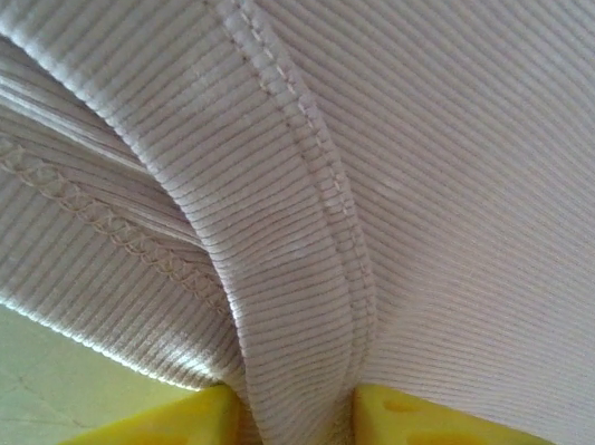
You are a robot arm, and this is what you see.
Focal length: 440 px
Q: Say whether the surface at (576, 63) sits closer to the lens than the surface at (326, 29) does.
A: No
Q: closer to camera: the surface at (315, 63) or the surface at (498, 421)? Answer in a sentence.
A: Between the surface at (498, 421) and the surface at (315, 63), the nearer to the camera turns out to be the surface at (315, 63).
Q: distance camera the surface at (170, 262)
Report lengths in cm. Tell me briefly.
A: The scene depth at the surface at (170, 262) is 7.3 centimeters.
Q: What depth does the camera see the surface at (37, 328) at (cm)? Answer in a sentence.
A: Looking through the camera, the surface at (37, 328) is about 7.0 centimeters away.
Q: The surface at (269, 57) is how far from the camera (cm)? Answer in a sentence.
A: From the lens, the surface at (269, 57) is about 6.2 centimeters away.
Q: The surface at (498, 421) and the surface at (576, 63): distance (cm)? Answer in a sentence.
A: The real-world distance between the surface at (498, 421) and the surface at (576, 63) is approximately 9.7 centimeters.
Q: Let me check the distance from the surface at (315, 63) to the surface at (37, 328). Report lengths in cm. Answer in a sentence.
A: The actual distance between the surface at (315, 63) and the surface at (37, 328) is close to 6.2 centimeters.
